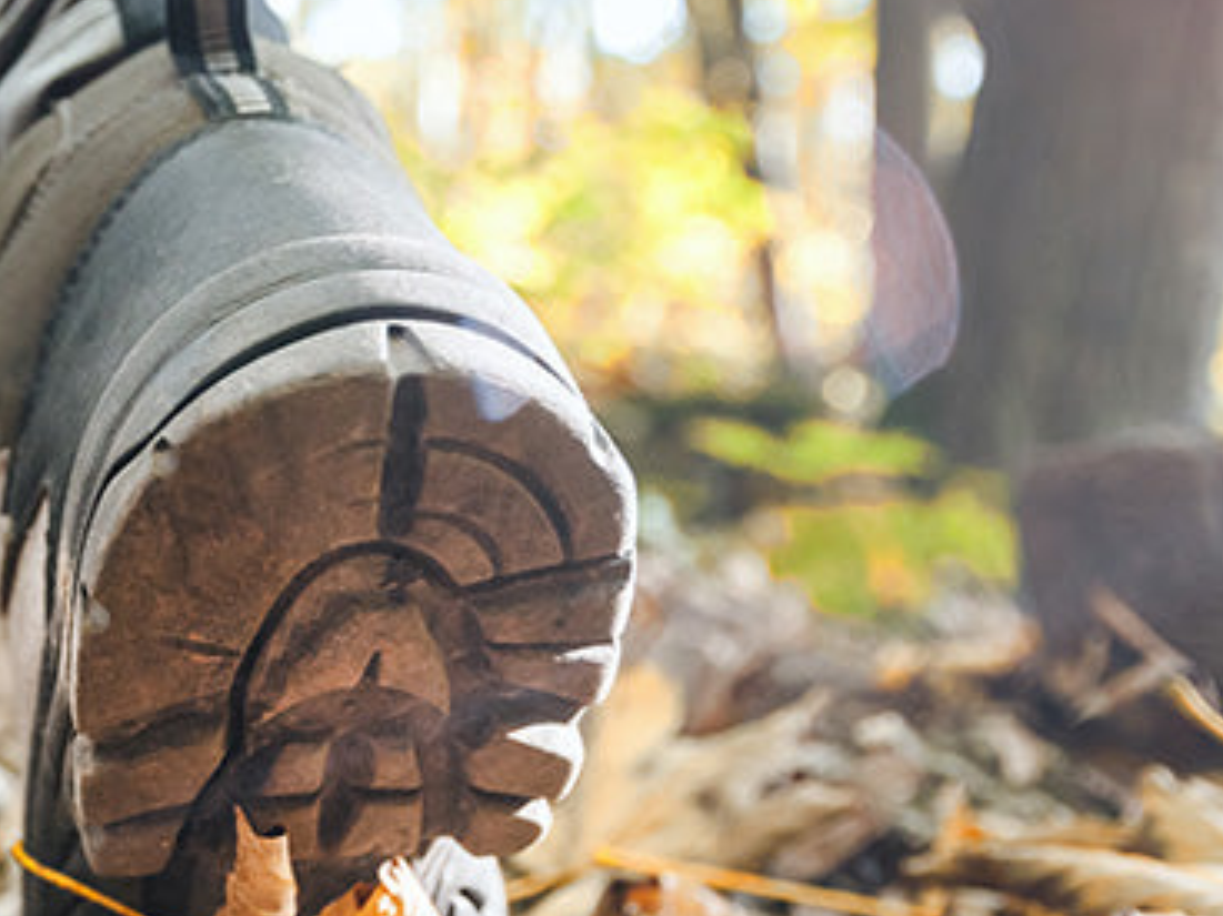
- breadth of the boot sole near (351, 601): 9.9 centimetres
